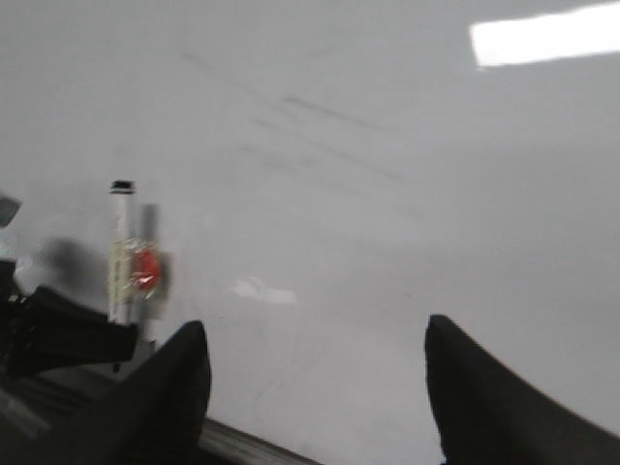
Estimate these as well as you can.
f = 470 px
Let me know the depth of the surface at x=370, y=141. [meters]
Around 0.279 metres.

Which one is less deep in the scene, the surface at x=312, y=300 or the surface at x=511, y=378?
That would be the surface at x=511, y=378.

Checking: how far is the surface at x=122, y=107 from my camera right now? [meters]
About 0.389 metres from the camera.

